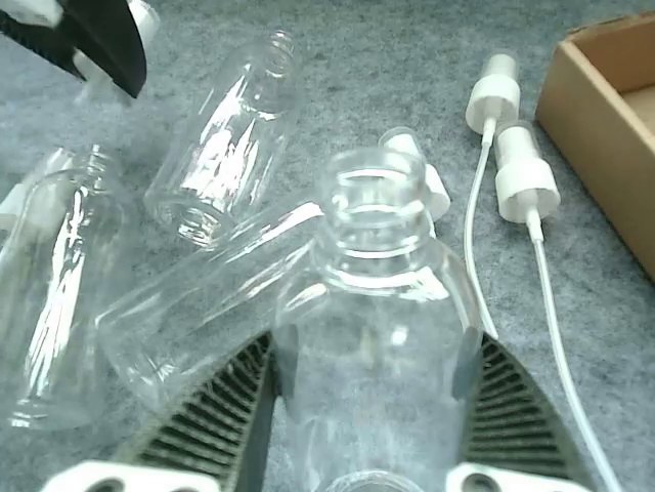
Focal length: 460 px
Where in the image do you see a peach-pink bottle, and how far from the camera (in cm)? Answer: I don't see a peach-pink bottle.
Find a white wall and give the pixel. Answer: No white wall in view, so I can't say.
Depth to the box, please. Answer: The depth is 17.6 cm.
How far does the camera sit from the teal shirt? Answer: I'd need a view that shows the teal shirt, and this one doesn't.
